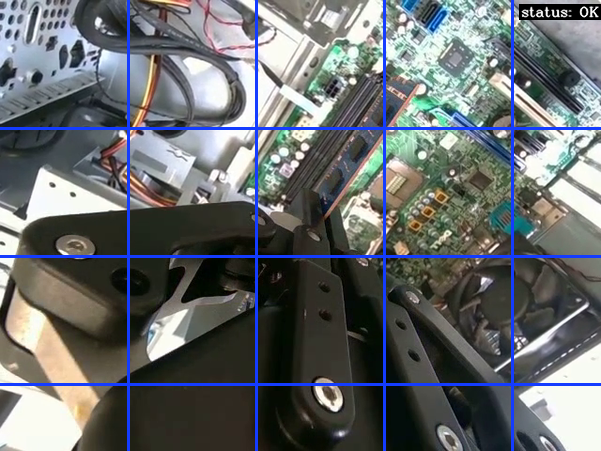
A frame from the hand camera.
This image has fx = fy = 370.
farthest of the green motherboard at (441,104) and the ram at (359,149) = The green motherboard
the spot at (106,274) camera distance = 67 millimetres
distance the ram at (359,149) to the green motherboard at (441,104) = 211 millimetres
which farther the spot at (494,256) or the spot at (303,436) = The spot at (494,256)
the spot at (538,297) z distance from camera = 278 millimetres
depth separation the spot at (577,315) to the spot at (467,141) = 71 millimetres
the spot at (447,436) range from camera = 63 millimetres
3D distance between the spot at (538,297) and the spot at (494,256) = 60 millimetres
